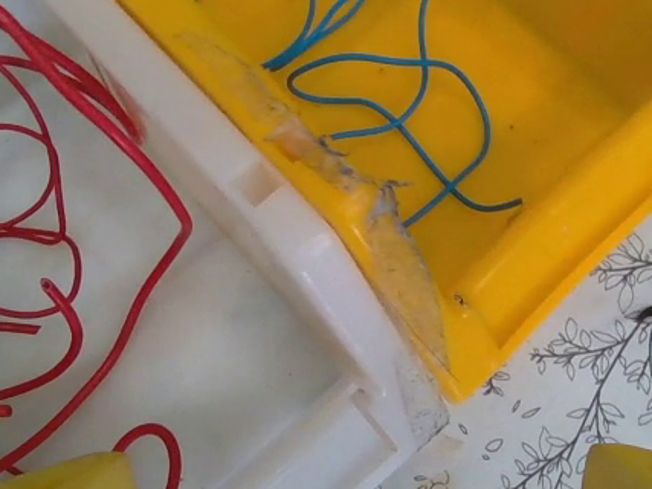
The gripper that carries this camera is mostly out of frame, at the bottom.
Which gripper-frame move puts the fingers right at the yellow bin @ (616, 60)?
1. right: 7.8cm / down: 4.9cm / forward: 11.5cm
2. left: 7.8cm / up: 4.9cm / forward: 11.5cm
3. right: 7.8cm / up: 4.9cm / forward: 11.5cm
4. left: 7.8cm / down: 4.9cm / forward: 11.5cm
3
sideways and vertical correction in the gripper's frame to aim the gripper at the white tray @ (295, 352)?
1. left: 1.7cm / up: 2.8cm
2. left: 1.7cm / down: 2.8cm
2
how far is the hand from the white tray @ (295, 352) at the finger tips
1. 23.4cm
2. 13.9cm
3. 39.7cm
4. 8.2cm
4
